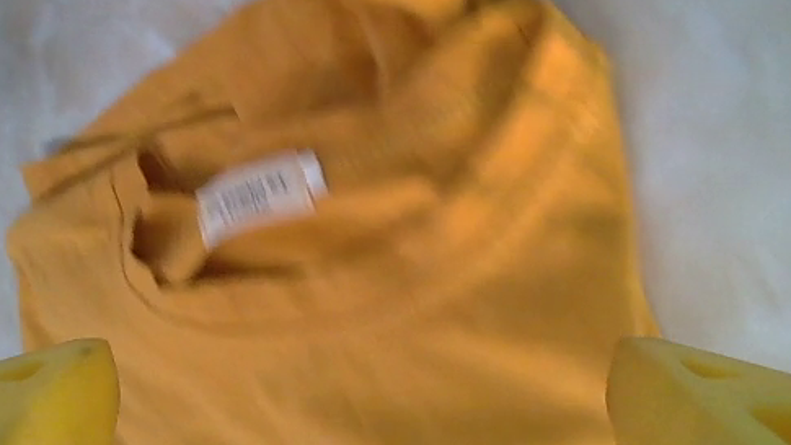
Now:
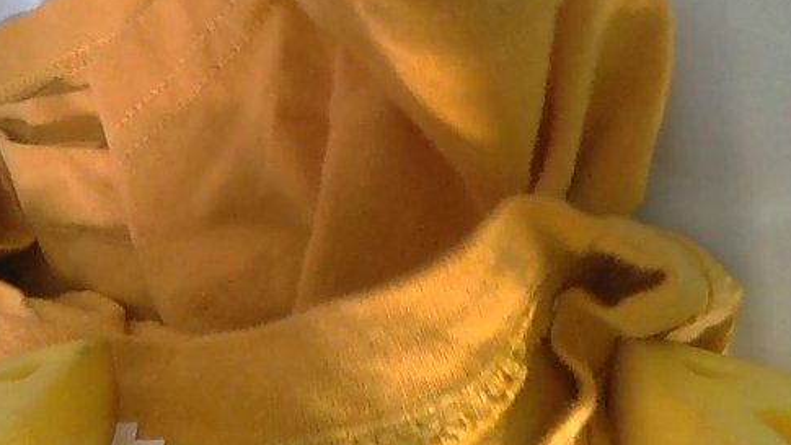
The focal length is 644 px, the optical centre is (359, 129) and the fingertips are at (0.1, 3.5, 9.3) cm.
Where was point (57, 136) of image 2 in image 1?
[196, 121]
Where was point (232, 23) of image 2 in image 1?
[304, 25]
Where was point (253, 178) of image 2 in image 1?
[328, 94]
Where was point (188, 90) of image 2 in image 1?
[283, 65]
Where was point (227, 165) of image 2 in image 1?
[312, 93]
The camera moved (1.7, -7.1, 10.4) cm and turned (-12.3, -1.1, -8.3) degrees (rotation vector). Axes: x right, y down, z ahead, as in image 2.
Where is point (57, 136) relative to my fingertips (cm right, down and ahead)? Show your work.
Match in image 1: (196, 121)
Lens distortion: small
Without the rotation = (196, 121) rotated by (12.3, 1.1, 8.3) degrees = (218, -42)
Disparity in y = -42 - 136 = -178 px
Pixels from centre = -42 - 129 = -171 px
Depth = (focal length × move down - pixels from centre × move ahead) / disparity = (644 × (-7.1) - (-171) × 10.4) / (-178) = (-4572.4 - (-1778.4)) / (-178) = -2794 / (-178) = 15.7 cm
Right of the camera = (x - centre x) × depth / focal length = (57 - 359) × 15.7 / 644 = -7.4 cm
Down from the camera = (y - centre y) × depth / focal length = (136 - 129) × 15.7 / 644 = 0.2 cm
Offset = (right, down, depth) - fingertips = (-7.4, 0.2, 15.7) - (0.1, 3.5, 9.3) = (-7.5, -3.3, 6.4) cm
Would the fingertips close on that exact spot? no
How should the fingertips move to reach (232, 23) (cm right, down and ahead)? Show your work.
Match in image 1: (304, 25)
Lens distortion: small
Without the rotation = (304, 25) rotated by (12.3, 1.1, 8.3) degrees = (340, -130)
Disparity in y = -130 - 23 = -153 px
Pixels from centre = -130 - 129 = -259 px
Depth = (focal length × move down - pixels from centre × move ahead) / disparity = (644 × (-7.1) - (-259) × 10.4) / (-153) = (-4572.4 - (-2693.6)) / (-153) = -1878.8 / (-153) = 12.3 cm
Right of the camera = (x - centre x) × depth / focal length = (232 - 359) × 12.3 / 644 = -2.4 cm
Down from the camera = (y - centre y) × depth / focal length = (23 - 129) × 12.3 / 644 = -2.0 cm
Offset = (right, down, depth) - fingertips = (-2.4, -2.0, 12.3) - (0.1, 3.5, 9.3) = (-2.5, -5.5, 3.0) cm
Would the fingertips close on that exact spot? no
